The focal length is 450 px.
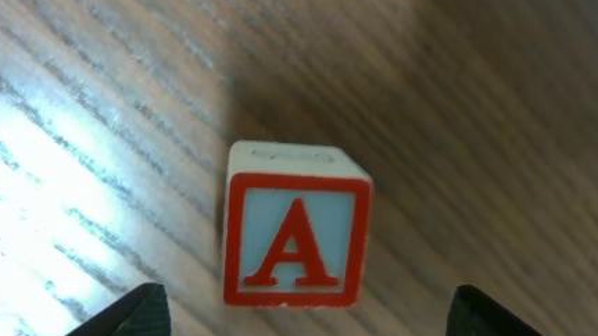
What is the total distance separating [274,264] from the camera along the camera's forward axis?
3.78 inches

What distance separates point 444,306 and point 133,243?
9.5 centimetres

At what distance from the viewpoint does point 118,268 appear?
124mm

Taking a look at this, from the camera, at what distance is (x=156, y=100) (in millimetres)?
114

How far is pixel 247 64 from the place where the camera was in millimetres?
115

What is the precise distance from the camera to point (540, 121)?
0.428 ft

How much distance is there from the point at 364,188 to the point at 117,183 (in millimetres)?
65

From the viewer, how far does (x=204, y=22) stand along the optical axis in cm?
11.1

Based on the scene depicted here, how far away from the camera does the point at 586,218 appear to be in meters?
0.141

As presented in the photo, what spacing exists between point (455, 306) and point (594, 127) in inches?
3.21

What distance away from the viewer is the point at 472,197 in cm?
13.4

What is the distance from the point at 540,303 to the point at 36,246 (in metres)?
0.152

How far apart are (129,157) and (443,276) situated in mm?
98

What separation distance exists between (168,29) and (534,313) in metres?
0.141

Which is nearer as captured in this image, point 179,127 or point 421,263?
point 179,127

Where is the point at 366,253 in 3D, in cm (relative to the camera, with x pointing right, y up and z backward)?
(2.0, -2.5, -13.3)

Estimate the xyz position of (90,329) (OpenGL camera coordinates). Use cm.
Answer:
(-3.3, -2.5, -7.2)

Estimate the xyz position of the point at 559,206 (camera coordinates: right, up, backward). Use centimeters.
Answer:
(8.1, -1.2, -13.9)

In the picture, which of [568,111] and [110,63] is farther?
[568,111]

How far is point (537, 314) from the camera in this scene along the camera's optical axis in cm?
14.8
